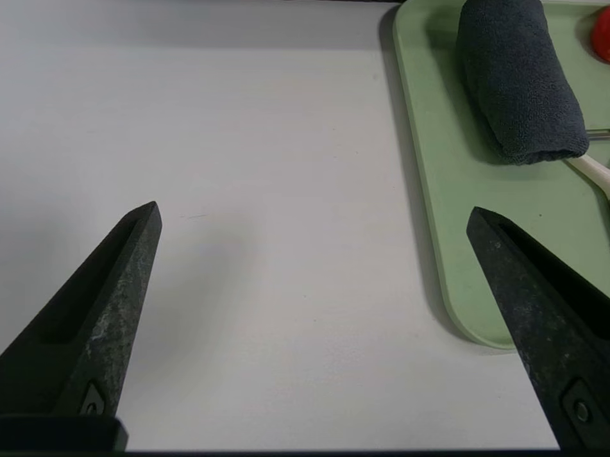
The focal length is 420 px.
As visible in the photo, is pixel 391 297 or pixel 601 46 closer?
pixel 391 297

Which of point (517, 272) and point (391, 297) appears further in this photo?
point (391, 297)

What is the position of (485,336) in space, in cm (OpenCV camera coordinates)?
(11.1, 6.7, 26.0)

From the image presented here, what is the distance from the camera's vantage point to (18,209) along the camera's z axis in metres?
0.236

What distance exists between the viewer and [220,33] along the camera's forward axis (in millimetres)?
302

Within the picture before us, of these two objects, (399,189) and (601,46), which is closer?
(399,189)

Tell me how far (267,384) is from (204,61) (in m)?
0.221

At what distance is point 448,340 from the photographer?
258 millimetres

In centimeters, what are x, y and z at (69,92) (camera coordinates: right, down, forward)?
(-15.7, -9.1, 26.6)

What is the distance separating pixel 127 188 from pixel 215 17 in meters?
0.150

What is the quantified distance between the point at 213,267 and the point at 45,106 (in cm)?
15.6

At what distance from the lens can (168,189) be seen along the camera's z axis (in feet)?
0.843

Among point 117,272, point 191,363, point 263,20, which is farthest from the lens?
point 263,20

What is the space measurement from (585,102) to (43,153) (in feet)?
1.312

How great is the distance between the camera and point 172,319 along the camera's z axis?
0.233m

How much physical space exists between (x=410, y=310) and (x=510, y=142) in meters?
0.130

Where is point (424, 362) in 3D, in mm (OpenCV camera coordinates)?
(71, 80, 250)

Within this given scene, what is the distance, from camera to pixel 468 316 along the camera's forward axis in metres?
0.262

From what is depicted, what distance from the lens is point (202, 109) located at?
0.279 meters

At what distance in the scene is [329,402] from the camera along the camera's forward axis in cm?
23.4

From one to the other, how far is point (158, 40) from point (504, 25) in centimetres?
24.0

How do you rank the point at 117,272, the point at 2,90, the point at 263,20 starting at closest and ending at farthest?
the point at 117,272 < the point at 2,90 < the point at 263,20

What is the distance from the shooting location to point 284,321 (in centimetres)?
24.4
